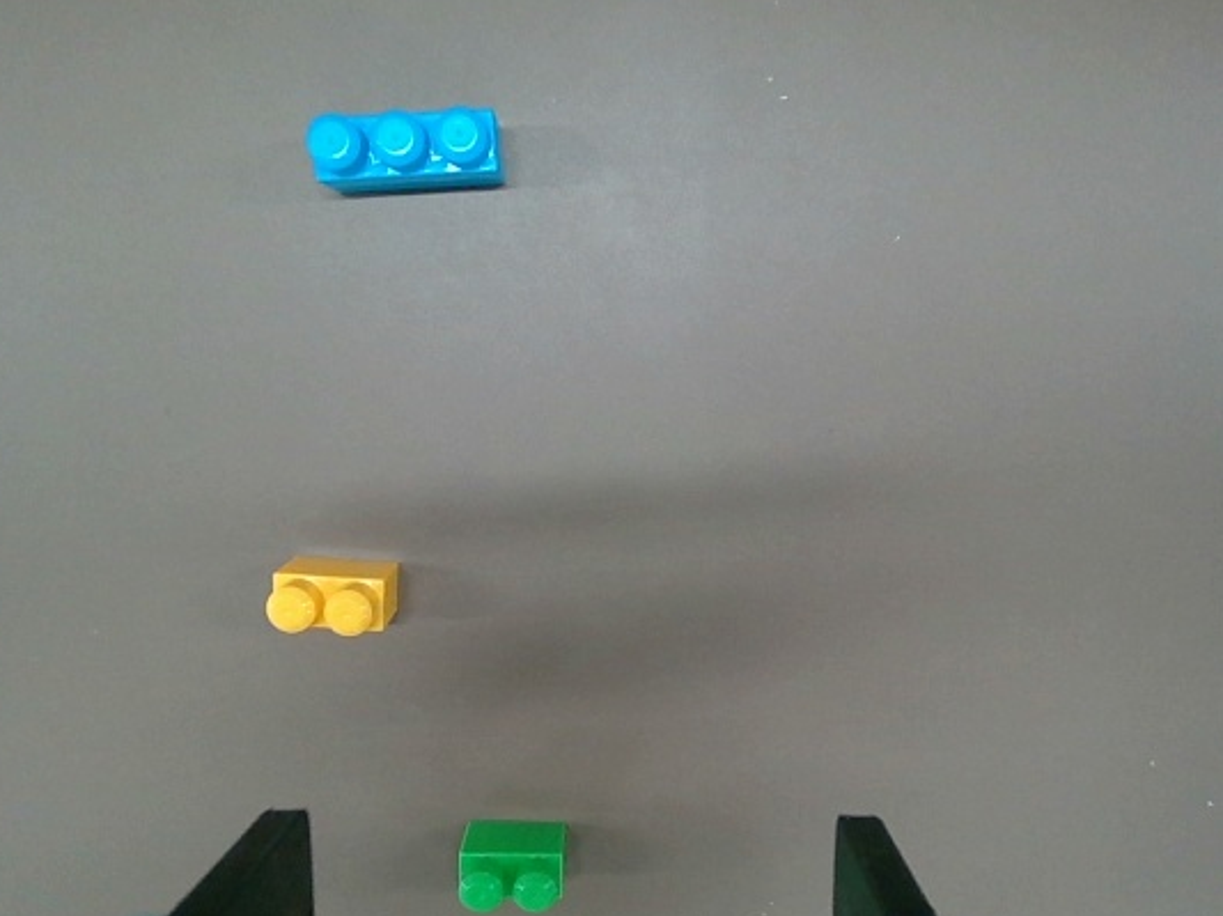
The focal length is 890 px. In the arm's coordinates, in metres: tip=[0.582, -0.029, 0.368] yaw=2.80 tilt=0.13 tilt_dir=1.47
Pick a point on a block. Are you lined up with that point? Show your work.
Block: at (400, 150)
Spot straight below the gripper: (597, 472)
Error right in the picture ≈ -0.095 m
Error up in the picture ≈ 0.175 m
Picture right, in the arm's axes = (cos(yaw), sin(yaw)) = (cos(2.80), sin(2.80)) = (-0.942, 0.335)
Picture up, in the arm's axes = (-sin(yaw), cos(yaw)) = (-0.335, -0.942)
Move = error right × picture right + error up × picture up = -0.095 × (-0.942, 0.335) + 0.175 × (-0.335, -0.942) = (0.031, -0.197) m
Target = tip + move = (0.582, -0.029) + (0.031, -0.197) = (0.613, -0.226) m
Distance to move = √(0.031² + (-0.197)²) = 0.199 m
Lined up (within 0.02 m)? 0.199 ≥ 0.02, so no
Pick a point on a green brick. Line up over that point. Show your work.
Green brick: at (505, 857)
Spot straight below the gripper: (597, 472)
Error right in the picture ≈ -0.061 m
Error up in the picture ≈ -0.228 m
Picture right, in the arm's axes = (cos(yaw), sin(yaw)) = (cos(2.80), sin(2.80)) = (-0.942, 0.335)
Picture up, in the arm's axes = (-sin(yaw), cos(yaw)) = (-0.335, -0.942)
Move = error right × picture right + error up × picture up = -0.061 × (-0.942, 0.335) + (-0.228) × (-0.335, -0.942) = (0.134, 0.194) m
Target = tip + move = (0.582, -0.029) + (0.134, 0.194) = (0.716, 0.165) m
Distance to move = √(0.134² + 0.194²) = 0.236 m
Already lined up (within 0.02 m)? 0.236 ≥ 0.02, so no
